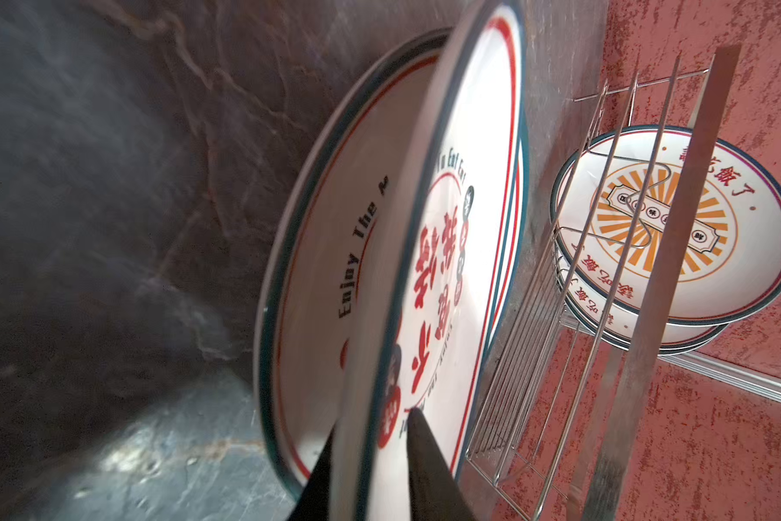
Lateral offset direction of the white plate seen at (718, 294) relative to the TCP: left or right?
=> right
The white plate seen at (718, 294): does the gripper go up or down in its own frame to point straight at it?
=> down
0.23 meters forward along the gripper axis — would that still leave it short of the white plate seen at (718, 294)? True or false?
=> false
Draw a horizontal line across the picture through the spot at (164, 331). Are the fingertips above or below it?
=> below
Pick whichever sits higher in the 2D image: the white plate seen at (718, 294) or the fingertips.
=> the white plate seen at (718, 294)
